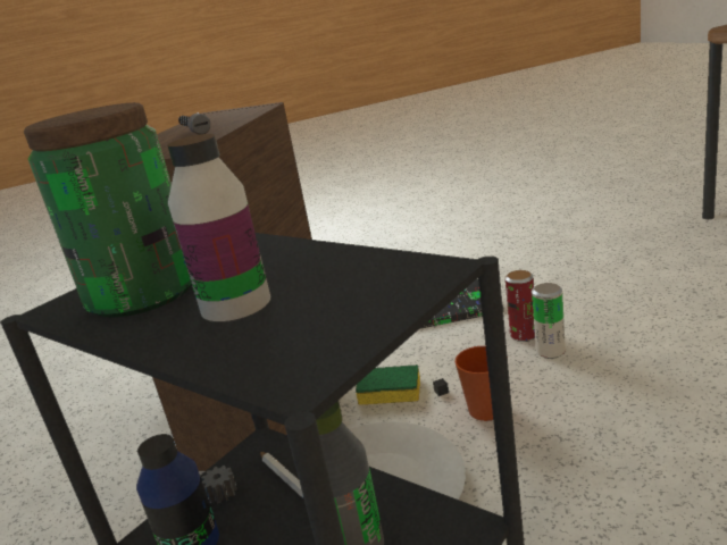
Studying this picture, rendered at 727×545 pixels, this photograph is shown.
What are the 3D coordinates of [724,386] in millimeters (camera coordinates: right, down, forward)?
(579, 183, 1046)

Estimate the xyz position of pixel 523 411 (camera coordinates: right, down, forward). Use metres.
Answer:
(0.263, 0.229, 1.073)

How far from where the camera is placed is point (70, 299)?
0.520 meters

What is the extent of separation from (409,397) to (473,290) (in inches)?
16.15

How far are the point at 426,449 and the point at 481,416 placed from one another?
116mm

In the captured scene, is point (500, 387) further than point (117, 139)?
Yes

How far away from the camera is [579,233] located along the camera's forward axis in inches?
67.34

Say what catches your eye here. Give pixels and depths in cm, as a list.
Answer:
- bottle (215,232): 41.0 cm
- can (520,304): 123.2 cm
- sponge (390,385): 114.9 cm
- gear (219,484): 62.2 cm

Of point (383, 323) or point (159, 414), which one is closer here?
point (383, 323)

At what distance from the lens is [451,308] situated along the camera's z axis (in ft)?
4.626

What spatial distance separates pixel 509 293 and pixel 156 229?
89.1 cm

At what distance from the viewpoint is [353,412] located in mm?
1149

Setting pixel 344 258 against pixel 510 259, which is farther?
pixel 510 259

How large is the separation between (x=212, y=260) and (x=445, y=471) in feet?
2.141

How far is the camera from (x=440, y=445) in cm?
100.2

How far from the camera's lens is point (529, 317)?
4.082 ft

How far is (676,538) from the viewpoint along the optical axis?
2.618 ft

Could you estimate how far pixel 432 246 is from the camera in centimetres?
179.5
